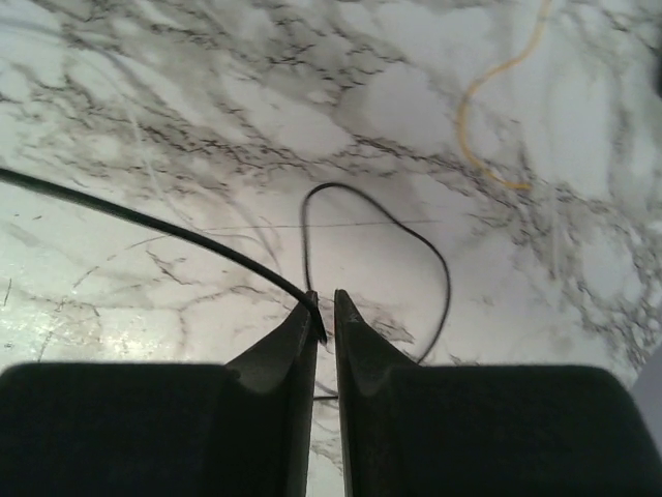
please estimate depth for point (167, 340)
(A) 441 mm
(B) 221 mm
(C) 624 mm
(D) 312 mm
(B)
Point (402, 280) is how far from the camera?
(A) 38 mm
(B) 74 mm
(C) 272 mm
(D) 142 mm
(C)
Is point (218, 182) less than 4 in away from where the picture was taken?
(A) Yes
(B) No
(B)
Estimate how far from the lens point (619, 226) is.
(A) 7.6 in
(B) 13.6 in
(B)
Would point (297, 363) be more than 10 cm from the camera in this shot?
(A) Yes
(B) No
(B)
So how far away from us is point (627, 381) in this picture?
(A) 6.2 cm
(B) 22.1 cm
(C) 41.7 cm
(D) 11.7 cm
(C)
